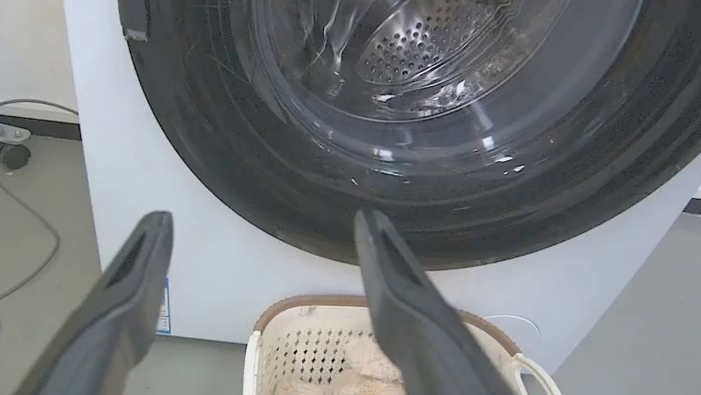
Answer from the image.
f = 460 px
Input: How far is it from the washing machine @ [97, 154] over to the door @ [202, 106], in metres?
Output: Estimated: 0.140 m.
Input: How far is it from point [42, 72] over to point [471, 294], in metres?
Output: Estimated: 0.947 m.
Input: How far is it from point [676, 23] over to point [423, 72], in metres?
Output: Estimated: 0.197 m.
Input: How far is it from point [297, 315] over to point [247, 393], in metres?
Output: Estimated: 0.142 m.
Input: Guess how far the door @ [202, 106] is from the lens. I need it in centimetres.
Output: Maybe 37.8 cm.
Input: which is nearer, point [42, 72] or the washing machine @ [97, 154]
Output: The washing machine @ [97, 154] is closer to the camera.
